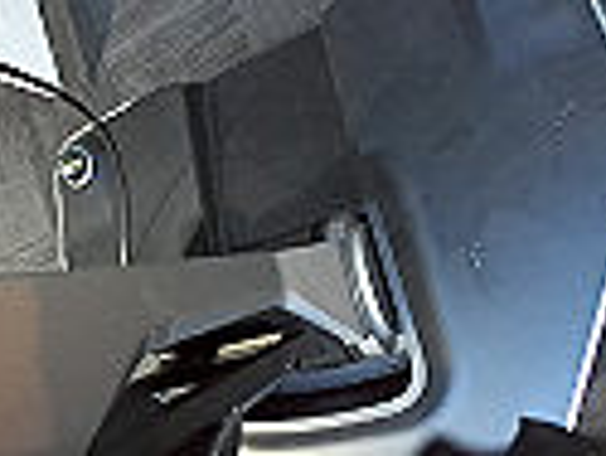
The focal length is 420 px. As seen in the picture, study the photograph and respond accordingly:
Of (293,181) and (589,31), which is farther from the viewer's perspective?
(293,181)

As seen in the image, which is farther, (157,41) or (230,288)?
(157,41)

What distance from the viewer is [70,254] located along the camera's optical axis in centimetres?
56.0

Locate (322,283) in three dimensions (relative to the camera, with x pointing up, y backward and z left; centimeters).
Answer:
(-3.7, -28.2, -1.3)

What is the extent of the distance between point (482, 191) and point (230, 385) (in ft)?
0.943

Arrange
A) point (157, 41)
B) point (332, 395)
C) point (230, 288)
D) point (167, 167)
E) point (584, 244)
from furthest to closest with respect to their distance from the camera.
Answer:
point (157, 41), point (167, 167), point (332, 395), point (584, 244), point (230, 288)

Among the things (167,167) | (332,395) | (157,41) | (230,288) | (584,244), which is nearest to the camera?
(230,288)

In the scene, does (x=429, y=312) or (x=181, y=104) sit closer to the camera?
(x=429, y=312)

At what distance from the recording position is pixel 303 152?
1.591 ft

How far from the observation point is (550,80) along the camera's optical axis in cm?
37.0

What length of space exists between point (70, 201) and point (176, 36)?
1.304 ft

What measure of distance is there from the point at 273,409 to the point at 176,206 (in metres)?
0.255

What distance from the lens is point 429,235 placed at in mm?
391

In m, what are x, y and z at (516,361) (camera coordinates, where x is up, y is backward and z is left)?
(-0.112, -0.351, -0.179)

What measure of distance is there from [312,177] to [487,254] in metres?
0.199

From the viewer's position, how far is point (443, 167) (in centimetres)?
39.4

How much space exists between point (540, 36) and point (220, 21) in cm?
56.2

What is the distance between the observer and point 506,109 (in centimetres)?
38.0

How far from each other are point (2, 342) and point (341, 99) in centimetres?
39.5

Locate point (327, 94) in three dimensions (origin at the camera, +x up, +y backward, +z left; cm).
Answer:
(15.4, -49.0, -2.8)

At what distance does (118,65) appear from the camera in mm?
844

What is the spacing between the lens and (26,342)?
107 mm

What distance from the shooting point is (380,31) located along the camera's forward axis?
1.435 ft
